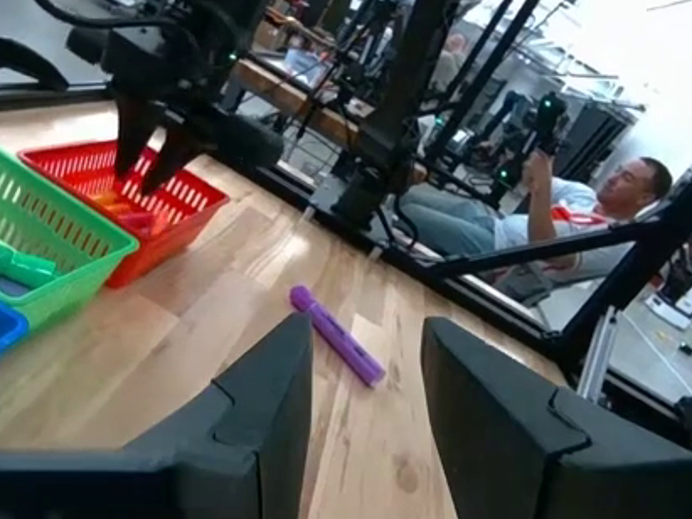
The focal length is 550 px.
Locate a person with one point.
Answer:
[591,209]

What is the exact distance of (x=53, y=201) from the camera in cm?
34.2

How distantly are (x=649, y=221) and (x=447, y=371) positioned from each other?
2.378 feet

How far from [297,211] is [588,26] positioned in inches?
170.79

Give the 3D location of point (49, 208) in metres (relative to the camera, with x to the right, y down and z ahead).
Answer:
(-0.191, -0.033, 0.343)

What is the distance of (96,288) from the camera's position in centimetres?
34.7

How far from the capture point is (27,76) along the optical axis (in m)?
0.584

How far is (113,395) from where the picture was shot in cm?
30.8

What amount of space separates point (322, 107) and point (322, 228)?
3.557ft

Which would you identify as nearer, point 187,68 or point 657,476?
point 657,476

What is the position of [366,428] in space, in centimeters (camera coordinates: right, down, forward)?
(1.5, 12.7, 41.4)

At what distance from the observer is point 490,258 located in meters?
0.750

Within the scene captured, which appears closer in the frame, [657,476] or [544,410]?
[657,476]

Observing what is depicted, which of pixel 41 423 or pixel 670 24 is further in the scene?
pixel 670 24

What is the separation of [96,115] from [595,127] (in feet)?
12.808

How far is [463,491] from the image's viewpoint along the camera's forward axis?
85 mm

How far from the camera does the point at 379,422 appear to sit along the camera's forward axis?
43.0 centimetres

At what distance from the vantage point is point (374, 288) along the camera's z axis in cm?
65.8
